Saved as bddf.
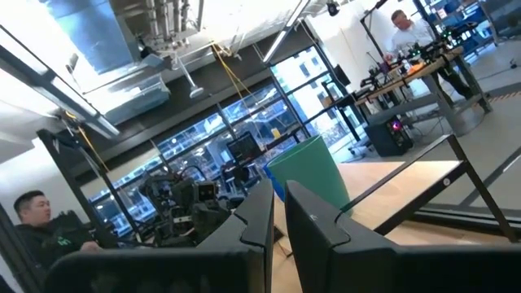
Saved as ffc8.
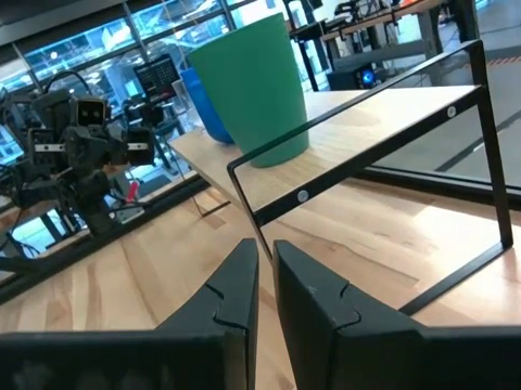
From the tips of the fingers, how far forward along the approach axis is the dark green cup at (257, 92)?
roughly 162 millimeters
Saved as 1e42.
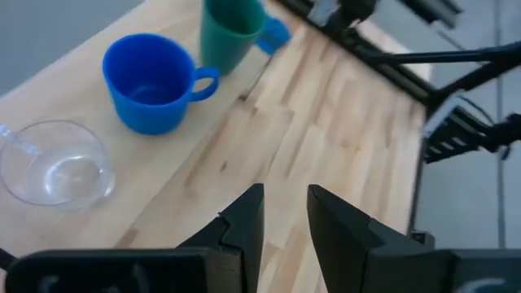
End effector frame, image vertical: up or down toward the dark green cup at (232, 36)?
up
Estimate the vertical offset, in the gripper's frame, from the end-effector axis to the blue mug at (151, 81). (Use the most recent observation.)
up 22 millimeters
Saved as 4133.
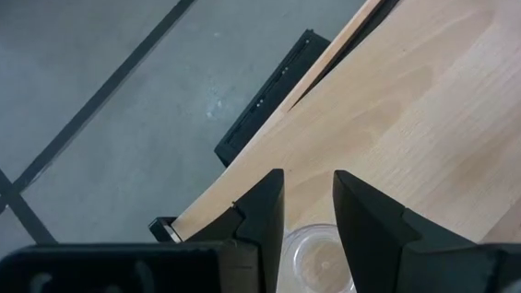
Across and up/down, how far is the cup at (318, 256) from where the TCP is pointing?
right 24 millimeters and down 155 millimeters
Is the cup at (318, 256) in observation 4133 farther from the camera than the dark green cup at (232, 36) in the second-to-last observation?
no
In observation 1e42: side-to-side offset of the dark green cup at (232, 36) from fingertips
left 49 millimeters
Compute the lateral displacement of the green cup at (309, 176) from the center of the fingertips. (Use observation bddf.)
right 46 millimeters
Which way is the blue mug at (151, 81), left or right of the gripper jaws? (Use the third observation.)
left
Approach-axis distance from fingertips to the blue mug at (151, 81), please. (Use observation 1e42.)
roughly 239 millimeters
